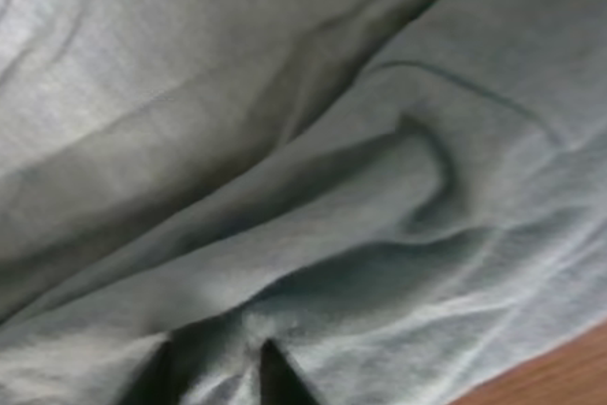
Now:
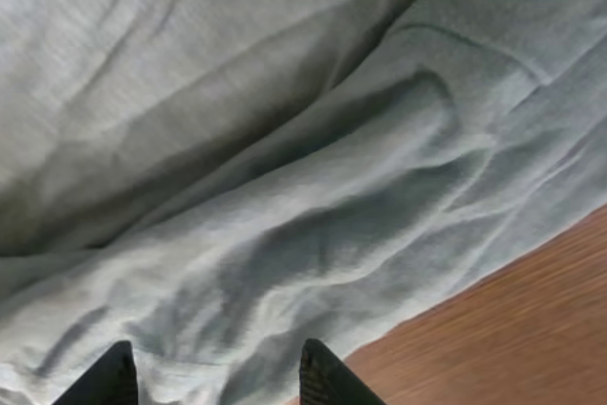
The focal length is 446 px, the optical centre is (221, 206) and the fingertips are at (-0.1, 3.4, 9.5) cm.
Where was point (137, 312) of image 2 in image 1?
out of view
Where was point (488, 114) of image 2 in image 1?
[495, 186]
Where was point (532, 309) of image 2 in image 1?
out of view
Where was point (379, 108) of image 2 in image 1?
[351, 170]
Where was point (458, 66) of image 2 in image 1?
[459, 119]
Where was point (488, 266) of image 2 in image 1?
[482, 371]
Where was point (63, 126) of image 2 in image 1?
out of view
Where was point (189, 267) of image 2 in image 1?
[91, 369]
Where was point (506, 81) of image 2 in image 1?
[521, 144]
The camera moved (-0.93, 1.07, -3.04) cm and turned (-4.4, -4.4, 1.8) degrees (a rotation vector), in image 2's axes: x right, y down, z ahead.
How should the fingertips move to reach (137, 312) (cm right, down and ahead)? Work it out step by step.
Match in image 1: out of view, so can't triangulate
Estimated depth ≈ 14.6 cm
Right of the camera = (x - centre x) · depth / focal length = (137 - 221) · 14.6 / 446 = -2.7 cm
Down from the camera = (y - centre y) · depth / focal length = (312 - 206) · 14.6 / 446 = 3.5 cm
From the fingertips = (right, down, depth) - fingertips = (-2.7, 3.5, 14.6) - (-0.1, 3.4, 9.5) = (-2.6, 0.1, 5.1) cm
Between the fingers? no
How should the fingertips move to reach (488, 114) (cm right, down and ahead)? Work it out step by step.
Match in image 1: (495, 186)
Lens distortion: small
With the camera's turn undone = (495, 186) rotated by (4.4, 4.4, -1.8) degrees = (546, 140)
Parallax in x = 546 - 488 = 58 px
Pixels from centre = 546 - 221 = 325 px
Depth = (focal length · move right - pixels from centre · move ahead) / parallax = (446 · (-0.93) - 325 · (-3.04)) / 58 = (-414.78 - (-988)) / 58 = 573.22 / 58 = 9.9 cm
Right of the camera = (x - centre x) · depth / focal length = (488 - 221) · 9.9 / 446 = 5.9 cm
Down from the camera = (y - centre y) · depth / focal length = (114 - 206) · 9.9 / 446 = -2.0 cm
From the fingertips = (right, down, depth) - fingertips = (5.9, -2.0, 9.9) - (-0.1, 3.4, 9.5) = (6.0, -5.4, 0.4) cm
Between the fingers? no
